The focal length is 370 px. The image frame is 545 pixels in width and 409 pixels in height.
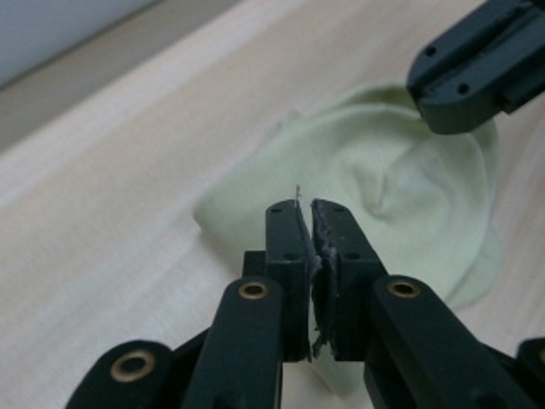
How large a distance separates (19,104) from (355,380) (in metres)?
0.176

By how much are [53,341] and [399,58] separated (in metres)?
0.198

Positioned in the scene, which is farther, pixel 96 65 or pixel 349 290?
pixel 96 65

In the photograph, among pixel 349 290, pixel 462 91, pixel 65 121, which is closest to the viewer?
pixel 349 290

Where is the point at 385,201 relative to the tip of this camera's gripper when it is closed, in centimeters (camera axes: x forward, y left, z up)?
(2.7, -3.2, 0.9)

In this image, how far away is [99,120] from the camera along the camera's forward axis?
163 mm

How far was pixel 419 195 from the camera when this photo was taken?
14.4cm

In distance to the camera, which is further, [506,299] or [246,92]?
[246,92]

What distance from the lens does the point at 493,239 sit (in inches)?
5.64

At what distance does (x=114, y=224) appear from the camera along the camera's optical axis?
14.0 centimetres

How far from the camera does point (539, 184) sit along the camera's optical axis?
0.160 meters

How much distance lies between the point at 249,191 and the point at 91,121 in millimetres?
82

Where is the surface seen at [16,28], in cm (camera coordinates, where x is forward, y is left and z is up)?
(15.1, 10.5, 7.2)

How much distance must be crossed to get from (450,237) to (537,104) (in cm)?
10.2

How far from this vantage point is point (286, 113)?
0.171 metres

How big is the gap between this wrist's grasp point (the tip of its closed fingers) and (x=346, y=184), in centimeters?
3.5

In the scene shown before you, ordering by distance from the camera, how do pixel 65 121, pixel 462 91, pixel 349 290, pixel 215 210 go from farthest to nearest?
pixel 65 121
pixel 215 210
pixel 462 91
pixel 349 290

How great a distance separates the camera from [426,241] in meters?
0.136

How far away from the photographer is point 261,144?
16.1cm

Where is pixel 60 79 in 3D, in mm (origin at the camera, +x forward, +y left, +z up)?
(173, 99, 59)

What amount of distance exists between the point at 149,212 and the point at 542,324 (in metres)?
0.151

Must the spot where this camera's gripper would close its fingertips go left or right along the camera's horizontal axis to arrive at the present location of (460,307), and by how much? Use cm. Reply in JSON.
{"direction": "right", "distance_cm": 5.5}

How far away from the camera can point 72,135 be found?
158mm

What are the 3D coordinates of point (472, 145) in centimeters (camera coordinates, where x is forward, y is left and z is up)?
(15.6, -8.5, 2.5)

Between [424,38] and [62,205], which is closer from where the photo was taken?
[62,205]

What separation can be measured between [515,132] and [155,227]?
0.553 ft

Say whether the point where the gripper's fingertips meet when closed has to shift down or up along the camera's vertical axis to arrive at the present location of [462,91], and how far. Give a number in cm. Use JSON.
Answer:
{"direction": "up", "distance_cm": 3.9}
